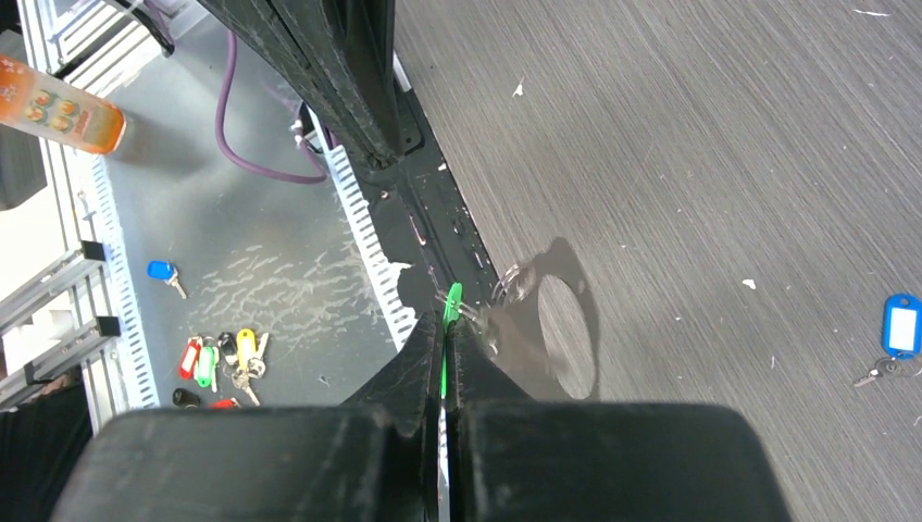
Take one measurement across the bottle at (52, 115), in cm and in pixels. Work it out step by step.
True size ≈ 7.4 cm
Edge pixels: (43, 137), (66, 84)
Apparent size = √((66 - 43)² + (137 - 84)²) = 58 px
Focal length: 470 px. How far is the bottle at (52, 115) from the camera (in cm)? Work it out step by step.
Depth = focal length · true size / apparent size = 470 · 7.4 / 58 = 60.0 cm
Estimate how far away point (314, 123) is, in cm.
56.1
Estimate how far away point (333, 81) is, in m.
0.145
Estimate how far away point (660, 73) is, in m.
0.433
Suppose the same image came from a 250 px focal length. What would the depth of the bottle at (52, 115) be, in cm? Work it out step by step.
Depth = focal length · true size / apparent size = 250 · 7.4 / 58 = 31.9 cm
